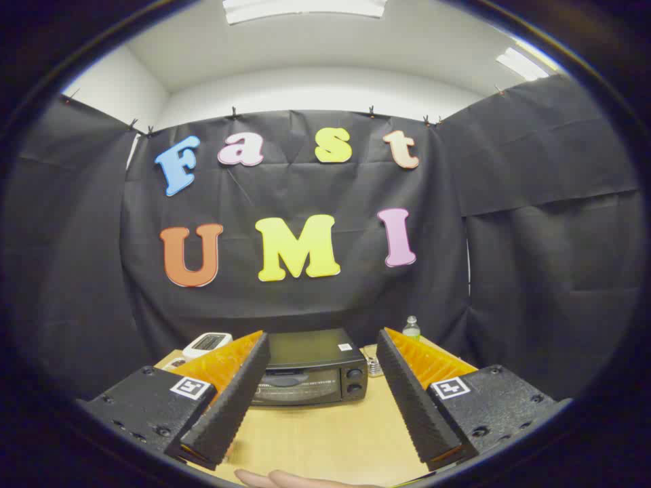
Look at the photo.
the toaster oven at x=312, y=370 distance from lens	15.6 in.
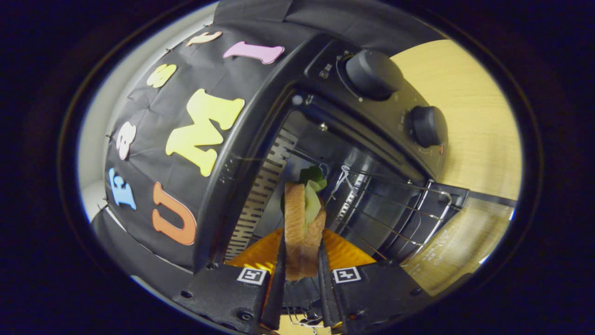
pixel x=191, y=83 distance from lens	18.8 in.
